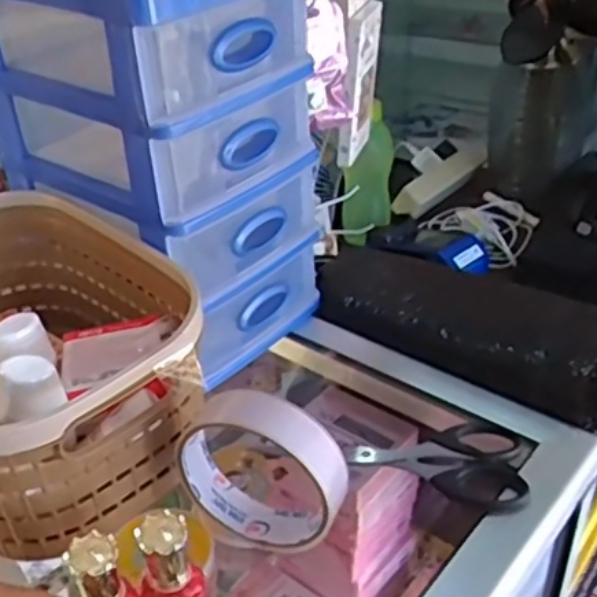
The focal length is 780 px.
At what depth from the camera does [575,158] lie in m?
1.210

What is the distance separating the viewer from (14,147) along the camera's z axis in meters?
0.510

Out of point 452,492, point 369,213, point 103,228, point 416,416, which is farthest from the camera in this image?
point 369,213

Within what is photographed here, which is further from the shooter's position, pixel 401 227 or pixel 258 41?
pixel 401 227

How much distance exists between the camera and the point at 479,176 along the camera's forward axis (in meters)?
1.306

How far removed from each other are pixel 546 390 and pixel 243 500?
7.78 inches

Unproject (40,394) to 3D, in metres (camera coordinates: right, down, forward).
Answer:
(-0.129, 0.048, 0.388)

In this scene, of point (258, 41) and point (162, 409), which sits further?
point (258, 41)

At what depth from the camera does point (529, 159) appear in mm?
1186

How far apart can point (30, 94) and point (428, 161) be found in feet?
2.789

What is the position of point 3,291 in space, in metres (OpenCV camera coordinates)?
(-0.204, -0.005, 0.534)

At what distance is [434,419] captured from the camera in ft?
1.665

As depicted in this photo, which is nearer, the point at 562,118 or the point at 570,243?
the point at 570,243

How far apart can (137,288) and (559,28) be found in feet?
2.723

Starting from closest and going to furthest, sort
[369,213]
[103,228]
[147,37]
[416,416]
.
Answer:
[147,37]
[103,228]
[416,416]
[369,213]

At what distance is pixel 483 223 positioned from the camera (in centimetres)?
112.3

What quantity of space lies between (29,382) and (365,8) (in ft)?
1.358

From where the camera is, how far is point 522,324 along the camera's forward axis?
19.58 inches

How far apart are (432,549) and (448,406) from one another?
0.176 meters

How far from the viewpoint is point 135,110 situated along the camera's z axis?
1.333 feet

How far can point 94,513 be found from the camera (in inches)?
15.37

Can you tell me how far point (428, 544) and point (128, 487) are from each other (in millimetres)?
299

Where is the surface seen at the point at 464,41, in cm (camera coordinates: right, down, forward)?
(58.0, -89.9, 278.2)
